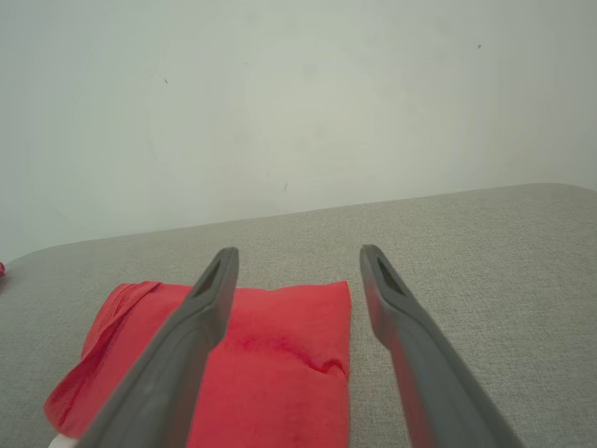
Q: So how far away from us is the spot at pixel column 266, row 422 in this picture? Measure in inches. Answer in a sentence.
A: The picture puts the spot at pixel column 266, row 422 at a depth of 6.7 in.
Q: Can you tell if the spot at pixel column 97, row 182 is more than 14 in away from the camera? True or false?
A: true
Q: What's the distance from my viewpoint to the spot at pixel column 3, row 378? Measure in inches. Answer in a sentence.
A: The depth of the spot at pixel column 3, row 378 is 10.8 in.
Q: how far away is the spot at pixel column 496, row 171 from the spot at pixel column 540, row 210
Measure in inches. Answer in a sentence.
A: The Euclidean distance from the spot at pixel column 540, row 210 to the spot at pixel column 496, row 171 measures 9.8 in.
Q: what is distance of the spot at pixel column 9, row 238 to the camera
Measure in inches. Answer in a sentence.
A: The spot at pixel column 9, row 238 is at a depth of 31.8 in.
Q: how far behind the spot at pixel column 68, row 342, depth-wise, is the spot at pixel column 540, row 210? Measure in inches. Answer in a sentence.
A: Taking the spot at pixel column 68, row 342 as the reference, the spot at pixel column 540, row 210 is farther away by 2.7 in.
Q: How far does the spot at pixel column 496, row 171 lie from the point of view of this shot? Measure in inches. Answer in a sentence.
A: Relative to the camera, the spot at pixel column 496, row 171 sits at a depth of 22.8 in.
